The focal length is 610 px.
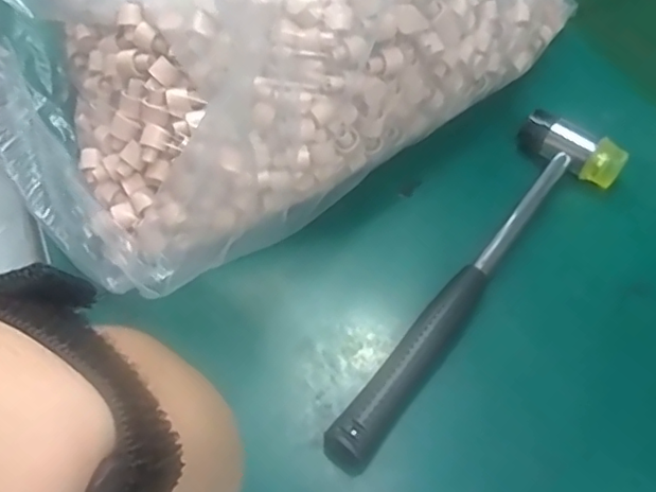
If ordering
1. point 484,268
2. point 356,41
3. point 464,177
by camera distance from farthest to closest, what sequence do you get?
point 464,177, point 484,268, point 356,41

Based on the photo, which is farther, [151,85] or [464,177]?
[464,177]

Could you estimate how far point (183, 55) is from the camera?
344mm

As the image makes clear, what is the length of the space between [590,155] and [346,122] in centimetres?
17.0

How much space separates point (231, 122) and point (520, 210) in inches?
7.42

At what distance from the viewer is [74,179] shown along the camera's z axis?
0.346 meters

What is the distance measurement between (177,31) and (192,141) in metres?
0.062

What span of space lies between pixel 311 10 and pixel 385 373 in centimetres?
19.9

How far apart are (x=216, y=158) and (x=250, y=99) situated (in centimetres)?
4.0

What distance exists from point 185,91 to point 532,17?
0.878ft

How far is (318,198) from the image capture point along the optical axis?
38.4cm

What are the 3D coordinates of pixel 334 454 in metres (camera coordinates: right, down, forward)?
(0.003, 0.107, 0.317)

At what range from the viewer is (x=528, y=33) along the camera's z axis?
17.74 inches

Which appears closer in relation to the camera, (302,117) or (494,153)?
(302,117)

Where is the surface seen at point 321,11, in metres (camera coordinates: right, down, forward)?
(-0.003, -0.127, 0.330)

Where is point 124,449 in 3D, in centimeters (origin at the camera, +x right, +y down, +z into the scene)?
(-3.4, 3.3, 10.1)

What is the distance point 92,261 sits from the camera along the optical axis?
37.1cm

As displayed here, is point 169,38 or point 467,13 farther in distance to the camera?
point 467,13

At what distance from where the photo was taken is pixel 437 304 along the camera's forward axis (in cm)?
35.2

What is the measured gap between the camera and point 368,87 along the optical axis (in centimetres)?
34.8

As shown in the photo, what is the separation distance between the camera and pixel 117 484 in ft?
0.325

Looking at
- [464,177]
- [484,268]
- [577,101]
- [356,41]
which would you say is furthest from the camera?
[577,101]

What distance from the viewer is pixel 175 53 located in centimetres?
34.5
